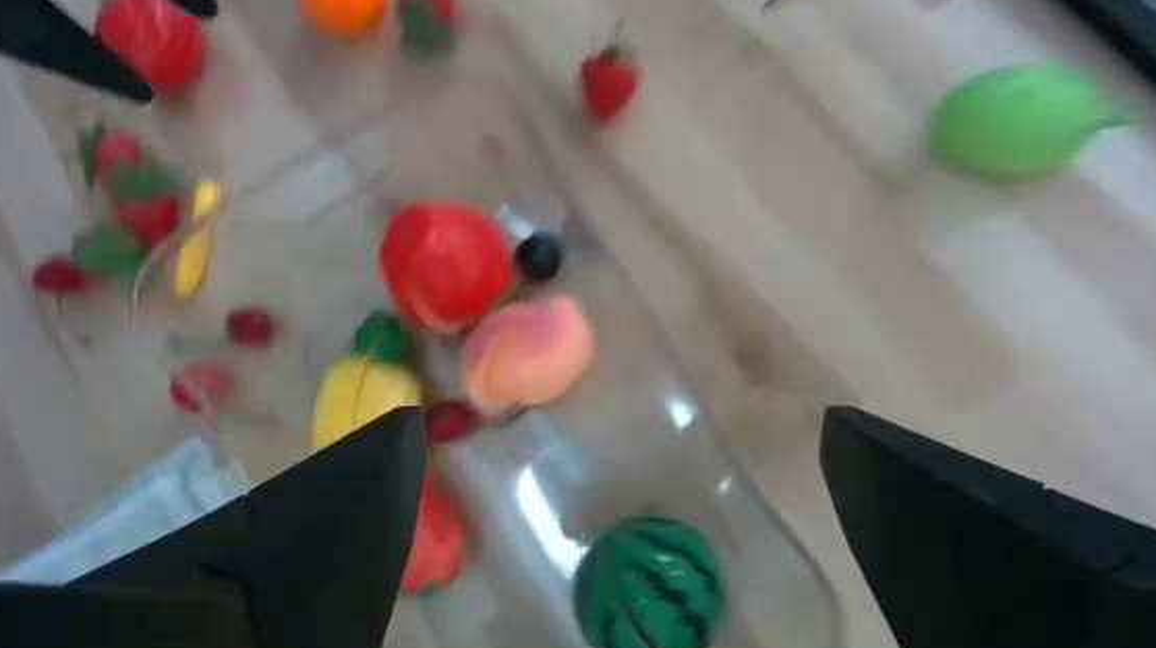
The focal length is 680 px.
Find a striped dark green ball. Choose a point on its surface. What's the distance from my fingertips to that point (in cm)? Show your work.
Where the fingertips would meet: at (644, 436), depth: about 10.9 cm
Striped dark green ball: at (649, 593), depth: about 25.2 cm
Forward = object depth - fingertip depth = 25.2 - 10.9 = 14.3 cm
Right of the fingertips: about 1.6 cm
Down from the fingertips: about 8.3 cm
Distance = sqrt(forward^2 + right^2 + down^2) = sqrt(14.3^2 + 1.6^2 + 8.3^2) = 16.6 cm
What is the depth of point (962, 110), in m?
0.306
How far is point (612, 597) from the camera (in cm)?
25.4
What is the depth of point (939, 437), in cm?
30.8
